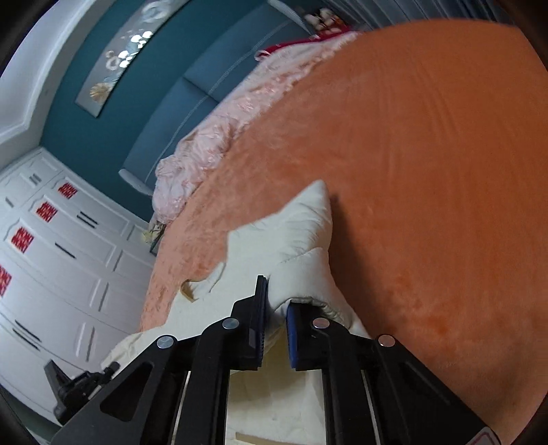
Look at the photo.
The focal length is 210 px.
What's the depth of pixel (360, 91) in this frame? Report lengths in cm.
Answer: Around 38.3cm.
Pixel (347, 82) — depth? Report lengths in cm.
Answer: Around 46.0cm.
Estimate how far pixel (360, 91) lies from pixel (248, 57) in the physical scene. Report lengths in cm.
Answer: Around 123.1cm.
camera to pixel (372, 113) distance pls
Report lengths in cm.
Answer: Around 31.1cm.
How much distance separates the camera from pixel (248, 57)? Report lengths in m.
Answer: Around 1.121m.
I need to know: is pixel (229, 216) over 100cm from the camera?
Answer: No.
